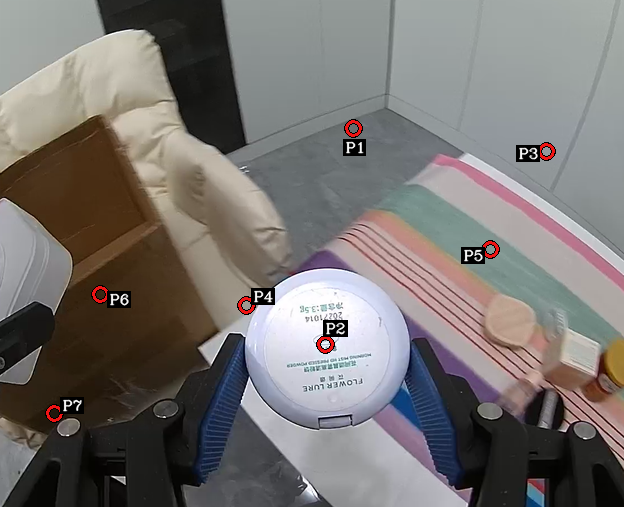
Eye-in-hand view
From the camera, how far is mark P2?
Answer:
10.9 cm
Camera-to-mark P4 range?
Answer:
45.4 cm
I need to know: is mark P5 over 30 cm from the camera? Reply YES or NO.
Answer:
YES
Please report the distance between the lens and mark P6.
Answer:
23.1 cm
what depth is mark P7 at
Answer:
26.0 cm
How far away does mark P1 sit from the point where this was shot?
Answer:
146.8 cm
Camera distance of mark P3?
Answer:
98.4 cm
